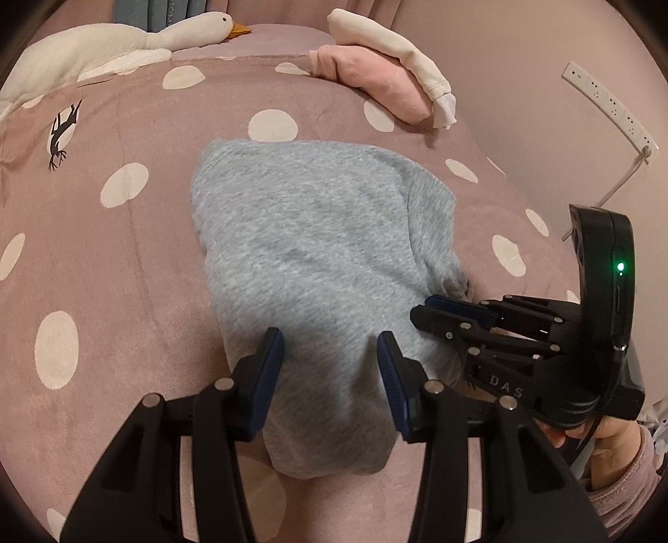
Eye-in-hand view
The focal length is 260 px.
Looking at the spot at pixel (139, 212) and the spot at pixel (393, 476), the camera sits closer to the spot at pixel (393, 476).
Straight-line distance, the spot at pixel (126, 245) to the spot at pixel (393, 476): 28 cm.
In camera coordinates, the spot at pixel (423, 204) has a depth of 19 cm.
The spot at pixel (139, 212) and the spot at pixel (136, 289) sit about 8 cm from each other.
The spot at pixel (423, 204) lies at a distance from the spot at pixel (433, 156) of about 25 cm.
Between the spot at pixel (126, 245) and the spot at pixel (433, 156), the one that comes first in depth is the spot at pixel (126, 245).
